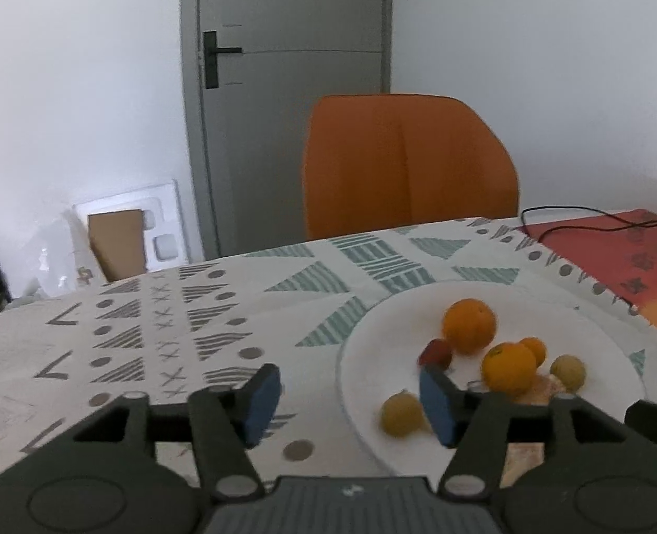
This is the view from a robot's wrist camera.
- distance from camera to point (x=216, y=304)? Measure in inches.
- 13.8 inches or so.
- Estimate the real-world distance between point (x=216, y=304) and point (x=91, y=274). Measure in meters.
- Roughly 1.283 meters.
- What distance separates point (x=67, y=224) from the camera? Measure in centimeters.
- Somewhere near 124.8 centimeters.
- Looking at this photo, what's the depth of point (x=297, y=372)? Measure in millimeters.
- About 271 millimeters from the camera.
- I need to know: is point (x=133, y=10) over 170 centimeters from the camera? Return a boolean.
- false
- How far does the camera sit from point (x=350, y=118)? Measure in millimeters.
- Point (x=350, y=118) sits about 688 millimeters away.
